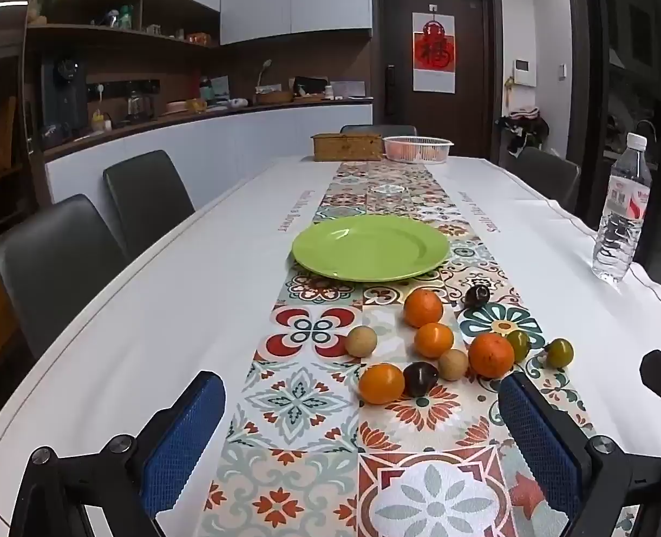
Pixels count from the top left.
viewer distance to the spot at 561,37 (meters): 1.4
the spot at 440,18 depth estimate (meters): 1.9
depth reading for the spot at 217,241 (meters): 0.6
